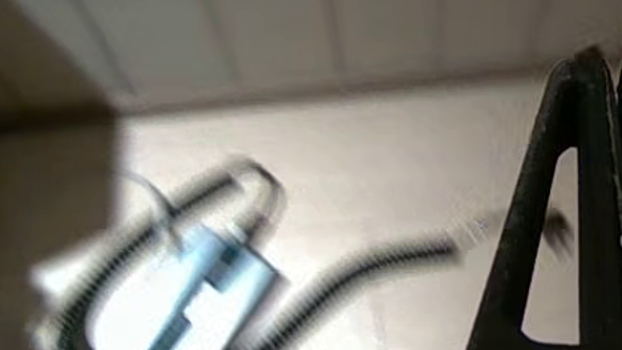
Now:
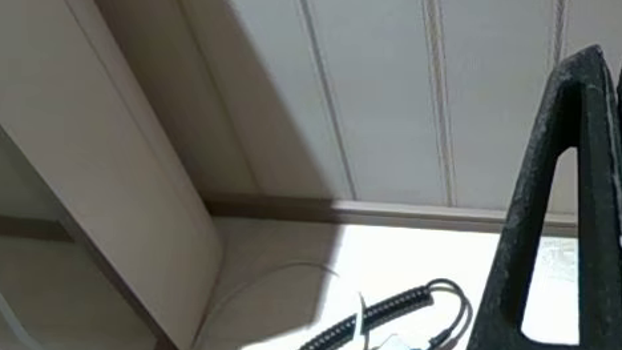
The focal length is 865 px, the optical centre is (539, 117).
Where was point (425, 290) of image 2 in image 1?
[228, 175]
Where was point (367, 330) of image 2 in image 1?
[172, 228]
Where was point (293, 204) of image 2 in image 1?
[59, 110]
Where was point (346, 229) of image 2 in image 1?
[125, 126]
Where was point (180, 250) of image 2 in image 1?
out of view
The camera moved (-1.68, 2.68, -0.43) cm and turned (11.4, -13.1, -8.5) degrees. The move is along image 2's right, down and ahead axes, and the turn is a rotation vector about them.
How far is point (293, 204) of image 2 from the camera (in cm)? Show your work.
Same point in image 1: (59, 110)
Lens distortion: small
With the camera's turn undone = (59, 110) rotated by (-11.4, 13.1, 8.5) degrees = (282, 225)
Disparity in y = 225 - 204 = 21 px
Pixels from centre = 225 - 117 = 108 px
Depth = (focal length * move down - pixels from centre * move ahead) / disparity = (865 * 2.68 - 108 * (-0.43)) / 21 = (2318.2 - (-46.44)) / 21 = 2364.64 / 21 = 112.6 cm
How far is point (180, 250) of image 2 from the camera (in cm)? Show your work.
Same point in image 1: out of view, so can't triangulate
Depth by eye ≈ 98.5 cm
